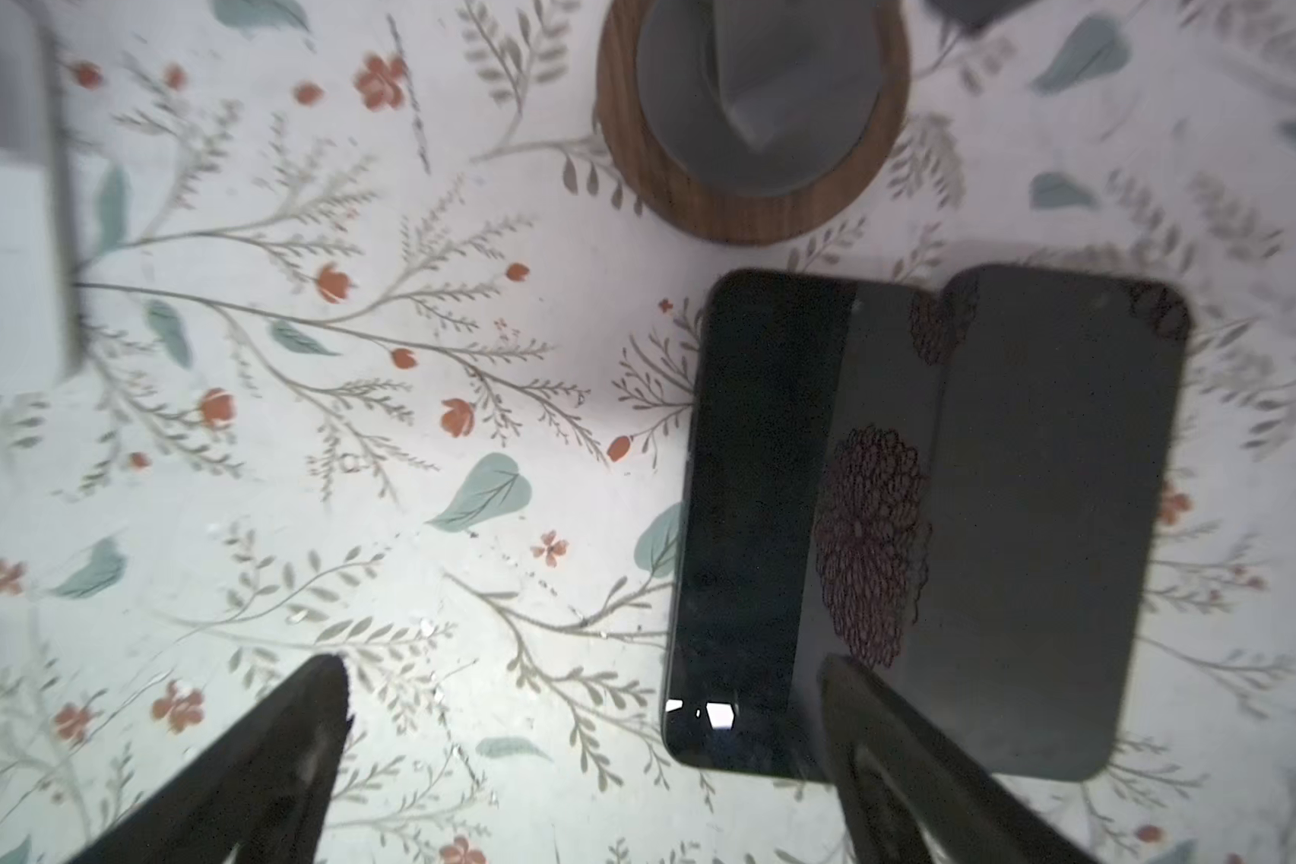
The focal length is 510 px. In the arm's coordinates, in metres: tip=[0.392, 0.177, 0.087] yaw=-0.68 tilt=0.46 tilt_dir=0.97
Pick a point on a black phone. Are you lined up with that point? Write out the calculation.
Black phone: at (927, 454)
Where the gripper would land: (588, 561)
Offset right in the image ≈ 0.103 m
Offset up in the image ≈ 0.033 m
Image right, in the arm's axes = (cos(yaw), sin(yaw)) = (cos(-0.68), sin(-0.68)) = (0.778, -0.629)
Image up, in the arm's axes = (-sin(yaw), cos(yaw)) = (0.629, 0.778)
Move = offset right × image right + offset up × image up = 0.103 × (0.778, -0.629) + 0.033 × (0.629, 0.778) = (0.101, -0.039) m
New position = tip + move = (0.392, 0.177) + (0.101, -0.039) = (0.493, 0.138) m
Length of the move = √(0.101² + (-0.039)²) = 0.108 m
Lined up (within 0.02 m)? 0.108 ≥ 0.02, so no
